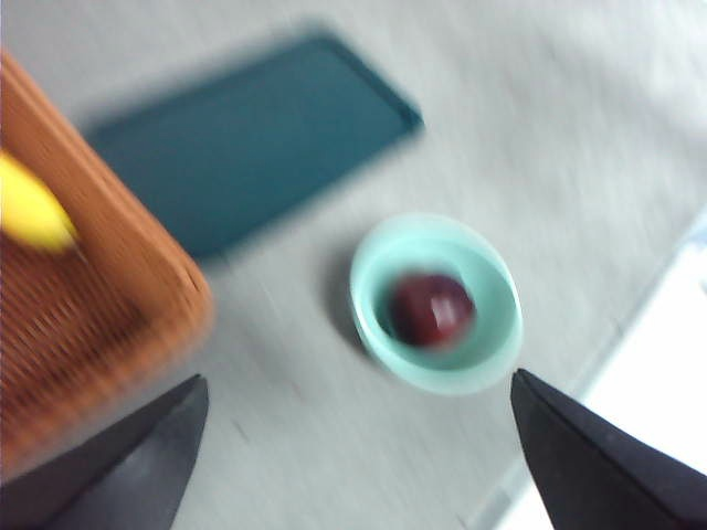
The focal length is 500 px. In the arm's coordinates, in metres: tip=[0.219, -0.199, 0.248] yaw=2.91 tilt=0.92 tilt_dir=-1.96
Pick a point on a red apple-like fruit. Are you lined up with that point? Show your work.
Red apple-like fruit: at (433, 311)
Where the gripper would land if lowered straight down: (291, 498)
Offset right in the picture ≈ 0.082 m
Offset up in the picture ≈ 0.110 m
Picture right, in the arm's axes = (cos(yaw), sin(yaw)) = (cos(2.91), sin(2.91)) = (-0.973, 0.230)
Picture up, in the arm's axes = (-sin(yaw), cos(yaw)) = (-0.230, -0.973)
Move = offset right · picture right + offset up · picture up = 0.082 · (-0.973, 0.230) + 0.110 · (-0.230, -0.973) = (-0.105, -0.088) m
Target = tip + move = (0.219, -0.199) + (-0.105, -0.088) = (0.114, -0.287) m
Length of the move = √((-0.105)² + (-0.088)²) = 0.137 m
Lined up (within 0.02 m)? 0.137 ≥ 0.02, so no
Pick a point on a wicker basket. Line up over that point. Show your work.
Wicker basket: at (99, 315)
Where the gripper would land if lowered straight down: (291, 498)
Offset right in the picture ≈ -0.132 m
Offset up in the picture ≈ 0.103 m
Picture right, in the arm's axes = (cos(yaw), sin(yaw)) = (cos(2.91), sin(2.91)) = (-0.973, 0.230)
Picture up, in the arm's axes = (-sin(yaw), cos(yaw)) = (-0.230, -0.973)
Move = offset right · picture right + offset up · picture up = -0.132 · (-0.973, 0.230) + 0.103 · (-0.230, -0.973) = (0.105, -0.131) m
Target = tip + move = (0.219, -0.199) + (0.105, -0.131) = (0.324, -0.330) m
Length of the move = √(0.105² + (-0.131)²) = 0.168 m
Lined up to begin with (within 0.02 m)? 0.168 ≥ 0.02, so no
